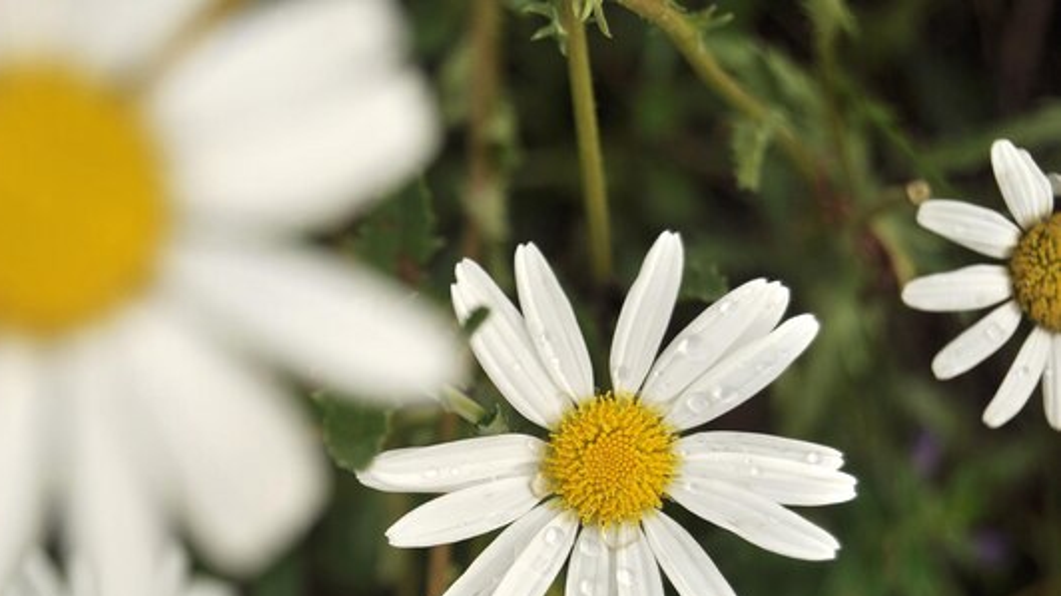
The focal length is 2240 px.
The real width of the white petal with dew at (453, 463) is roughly 0.2 inches.
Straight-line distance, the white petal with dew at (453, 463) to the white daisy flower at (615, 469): 0.7 inches.
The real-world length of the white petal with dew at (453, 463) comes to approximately 0.7 inches.
